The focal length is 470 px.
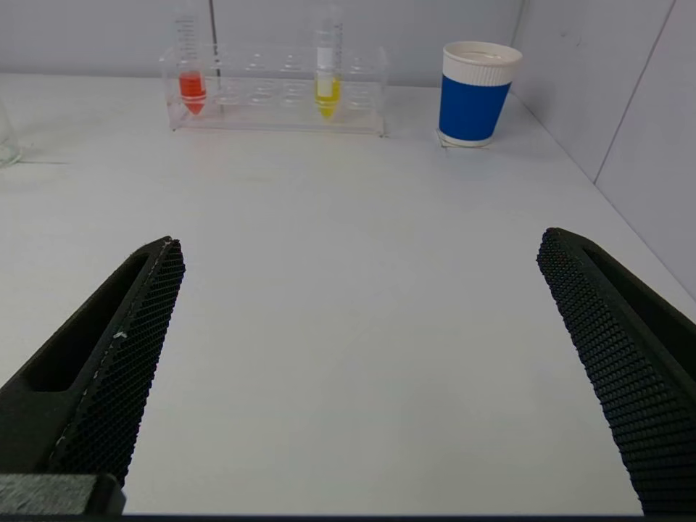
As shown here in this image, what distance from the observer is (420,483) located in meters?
0.219

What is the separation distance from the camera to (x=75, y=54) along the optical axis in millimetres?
640

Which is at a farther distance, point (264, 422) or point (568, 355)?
point (568, 355)

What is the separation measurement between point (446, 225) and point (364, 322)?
136mm

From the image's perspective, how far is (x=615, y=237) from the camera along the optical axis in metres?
0.395

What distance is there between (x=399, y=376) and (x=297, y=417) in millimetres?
62

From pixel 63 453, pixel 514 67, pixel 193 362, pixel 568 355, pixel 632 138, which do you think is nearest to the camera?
pixel 63 453

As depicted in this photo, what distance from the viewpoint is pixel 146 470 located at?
214 mm

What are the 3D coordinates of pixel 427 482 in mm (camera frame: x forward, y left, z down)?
(220, -37, 103)

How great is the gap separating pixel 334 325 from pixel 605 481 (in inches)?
6.34

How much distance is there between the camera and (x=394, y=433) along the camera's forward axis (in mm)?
239

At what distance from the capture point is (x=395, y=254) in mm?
358

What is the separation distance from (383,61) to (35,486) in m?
0.582

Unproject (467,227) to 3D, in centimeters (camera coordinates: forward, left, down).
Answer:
(39.3, -9.8, -2.8)

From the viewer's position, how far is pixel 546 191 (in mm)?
450

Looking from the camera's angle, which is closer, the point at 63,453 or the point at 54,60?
the point at 63,453

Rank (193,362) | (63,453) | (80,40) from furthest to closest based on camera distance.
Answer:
(80,40) → (193,362) → (63,453)

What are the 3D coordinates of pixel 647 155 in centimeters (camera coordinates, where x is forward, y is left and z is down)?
(39.1, -24.0, -8.5)

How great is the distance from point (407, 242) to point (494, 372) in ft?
0.425

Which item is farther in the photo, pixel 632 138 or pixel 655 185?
pixel 632 138

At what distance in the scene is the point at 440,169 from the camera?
0.473 meters

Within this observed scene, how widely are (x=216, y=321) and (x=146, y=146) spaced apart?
10.86 inches

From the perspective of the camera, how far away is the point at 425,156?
49.2 cm
